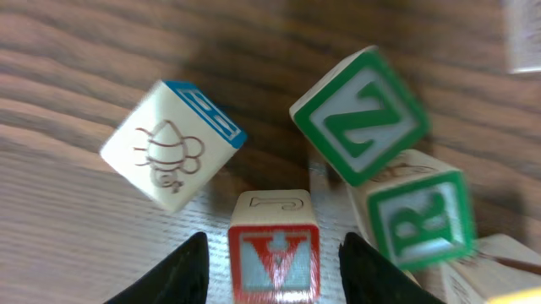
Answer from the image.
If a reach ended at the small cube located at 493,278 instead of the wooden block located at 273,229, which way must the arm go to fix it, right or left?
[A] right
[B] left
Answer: [B] left
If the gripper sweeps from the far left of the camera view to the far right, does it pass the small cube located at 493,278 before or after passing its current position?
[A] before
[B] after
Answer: [B] after
